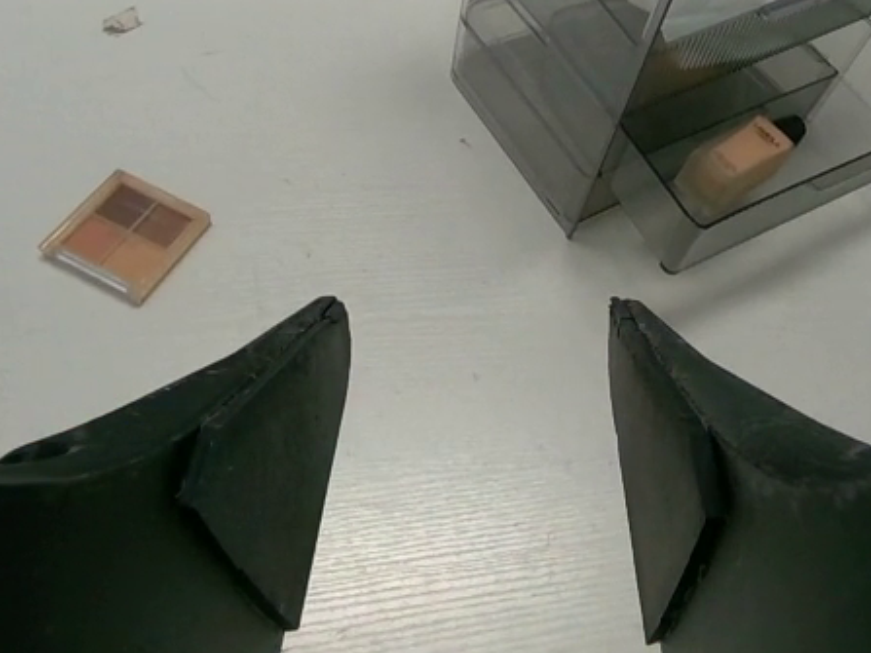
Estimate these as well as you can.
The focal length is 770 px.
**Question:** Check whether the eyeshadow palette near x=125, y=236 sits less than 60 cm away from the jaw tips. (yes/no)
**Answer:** Yes

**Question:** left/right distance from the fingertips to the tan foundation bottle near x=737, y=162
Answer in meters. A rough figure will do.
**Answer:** Right: 0.14 m

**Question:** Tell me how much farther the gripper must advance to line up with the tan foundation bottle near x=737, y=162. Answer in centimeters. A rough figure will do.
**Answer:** Approximately 24 cm

